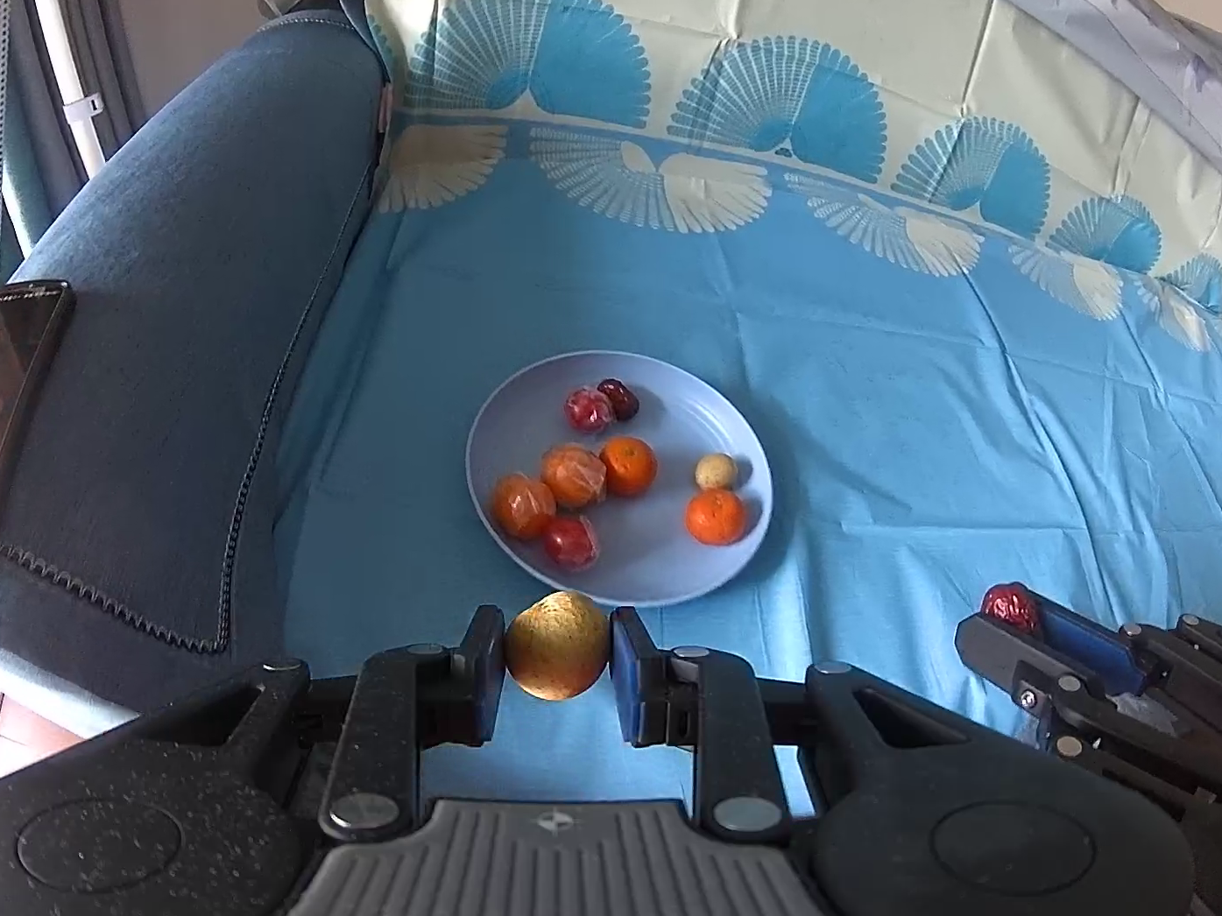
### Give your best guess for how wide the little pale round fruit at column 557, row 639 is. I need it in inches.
About 0.9 in, judging by the image.

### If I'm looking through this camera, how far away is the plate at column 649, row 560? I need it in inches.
Roughly 15.0 in.

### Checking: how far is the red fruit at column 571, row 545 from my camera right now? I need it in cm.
Estimated at 36.3 cm.

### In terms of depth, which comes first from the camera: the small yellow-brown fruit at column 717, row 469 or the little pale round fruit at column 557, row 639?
The closer one is the little pale round fruit.

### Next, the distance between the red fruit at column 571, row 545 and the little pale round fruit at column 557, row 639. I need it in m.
My estimate is 0.232 m.

